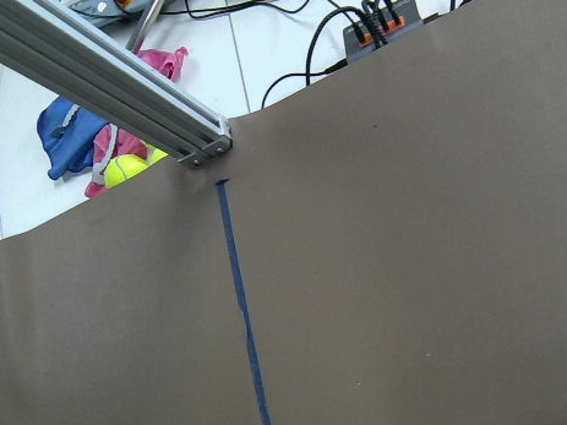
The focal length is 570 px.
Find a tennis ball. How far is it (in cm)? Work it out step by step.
Position in the image: (123, 167)
Endpoints: (104, 177), (140, 158)
Size in the image = sqrt((140 - 104)^2 + (177 - 158)^2) = 41 px
Actual size ≈ 5.5 cm
Depth = focal length * actual size / size in the image = 570 * 5.5 / 41 = 76.5 cm
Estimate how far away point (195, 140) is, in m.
0.600
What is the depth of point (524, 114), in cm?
49.5
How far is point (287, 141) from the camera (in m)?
0.601
